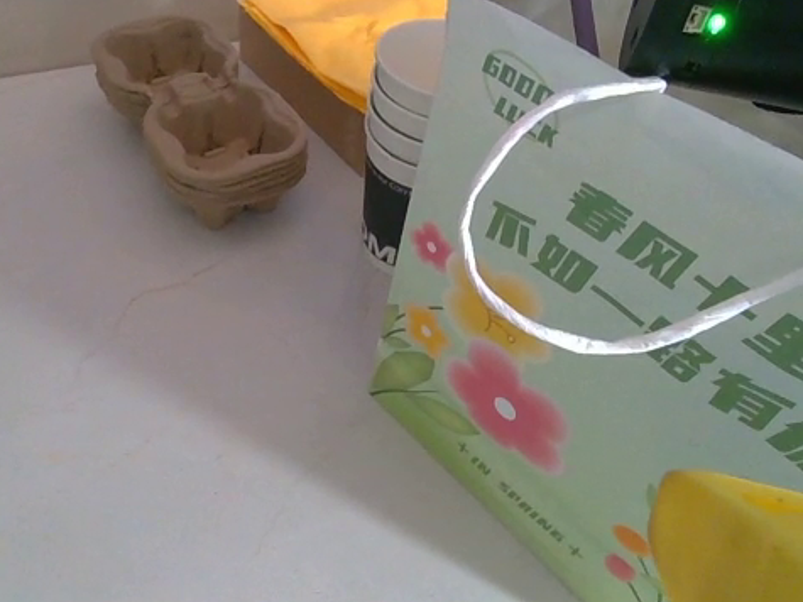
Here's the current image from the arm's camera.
Measured horizontally, which side edge of the photo is a shorter distance from the trays near (208, 124): right or left?
left
If the trays near (208, 124) were knocked straight sideways toward the closer of the photo's left and right edges, which edge would it head for, right or left?
left
